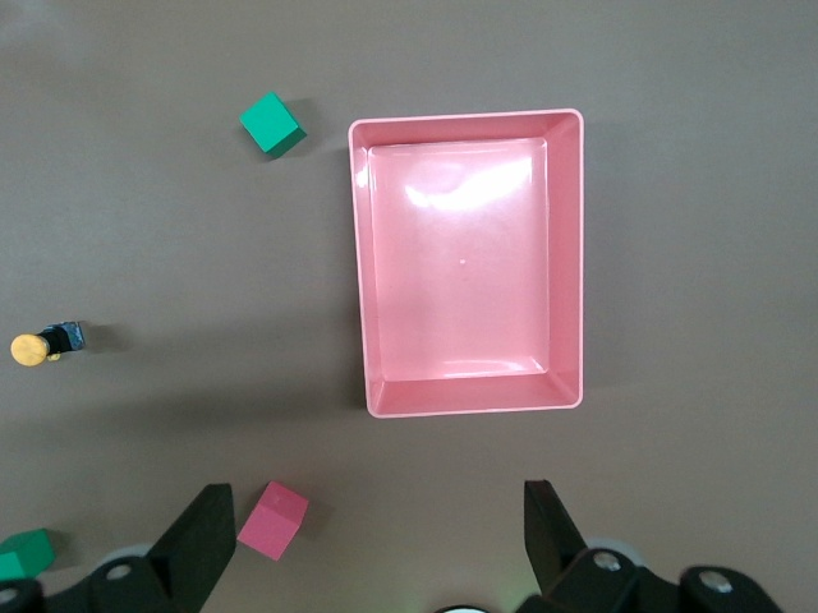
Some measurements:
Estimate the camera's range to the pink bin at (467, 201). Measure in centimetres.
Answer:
The camera is 61.1 cm from the pink bin at (467, 201).
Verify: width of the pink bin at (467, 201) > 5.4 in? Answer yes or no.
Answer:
Yes
